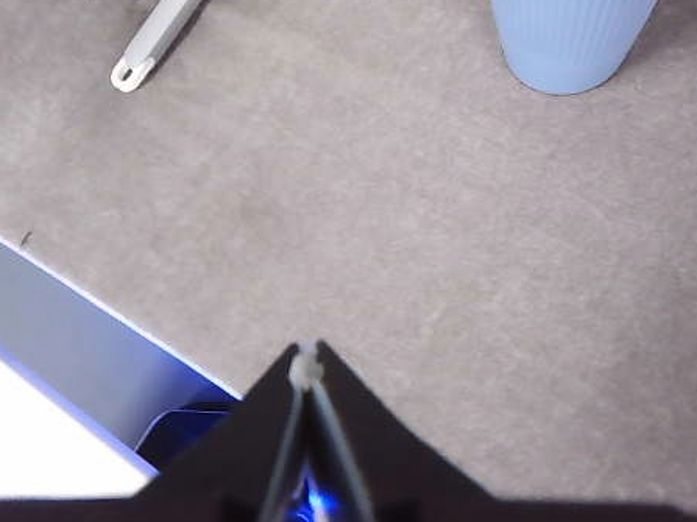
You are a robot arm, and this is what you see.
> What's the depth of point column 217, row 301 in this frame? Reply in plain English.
It's about 34.8 centimetres away.
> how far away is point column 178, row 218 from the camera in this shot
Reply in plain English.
Its depth is about 36.4 centimetres.
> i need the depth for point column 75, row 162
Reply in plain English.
38.7 centimetres, roughly.
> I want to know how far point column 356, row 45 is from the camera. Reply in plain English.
The camera is 37.0 centimetres from point column 356, row 45.
